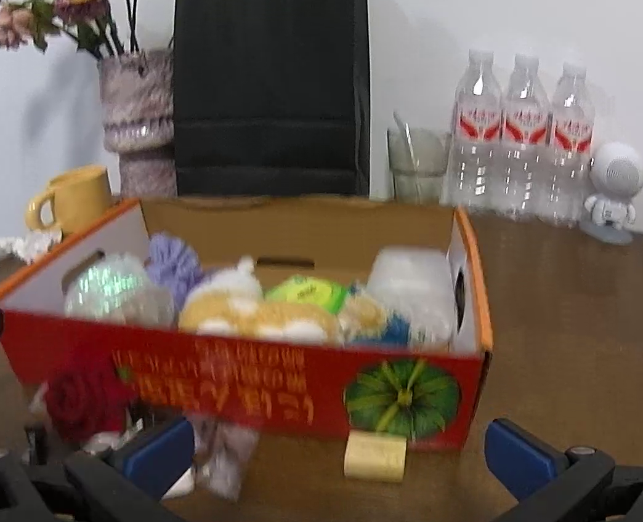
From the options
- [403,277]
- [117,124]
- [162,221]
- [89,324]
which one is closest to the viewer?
[89,324]

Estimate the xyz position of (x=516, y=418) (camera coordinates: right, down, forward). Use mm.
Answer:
(123, 97, 257)

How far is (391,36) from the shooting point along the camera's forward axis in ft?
1.92

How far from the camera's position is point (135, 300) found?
256 millimetres

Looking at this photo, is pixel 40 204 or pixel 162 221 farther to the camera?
pixel 40 204

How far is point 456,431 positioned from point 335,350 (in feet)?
0.26

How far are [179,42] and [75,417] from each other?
508 mm

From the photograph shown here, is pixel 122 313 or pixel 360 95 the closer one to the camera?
pixel 122 313

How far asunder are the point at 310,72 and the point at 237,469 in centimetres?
45.5

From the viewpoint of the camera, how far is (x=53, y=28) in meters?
0.52

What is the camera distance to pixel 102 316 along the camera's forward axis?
24.5 centimetres

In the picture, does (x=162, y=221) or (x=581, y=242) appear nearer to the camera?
(x=162, y=221)

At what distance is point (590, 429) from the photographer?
0.24 metres

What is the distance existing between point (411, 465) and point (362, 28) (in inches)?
20.09

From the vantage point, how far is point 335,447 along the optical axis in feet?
0.80

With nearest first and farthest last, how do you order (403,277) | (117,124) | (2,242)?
(403,277)
(2,242)
(117,124)

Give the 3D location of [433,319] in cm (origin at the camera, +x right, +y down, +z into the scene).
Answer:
(7.6, 3.9, 30.2)

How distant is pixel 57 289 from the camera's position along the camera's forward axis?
1.116 ft

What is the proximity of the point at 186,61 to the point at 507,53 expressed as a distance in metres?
0.43

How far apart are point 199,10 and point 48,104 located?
460mm

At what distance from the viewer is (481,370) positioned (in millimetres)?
206

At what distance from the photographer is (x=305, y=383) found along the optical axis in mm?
228

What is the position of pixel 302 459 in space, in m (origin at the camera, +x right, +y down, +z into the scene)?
(-0.011, 0.108, 0.234)
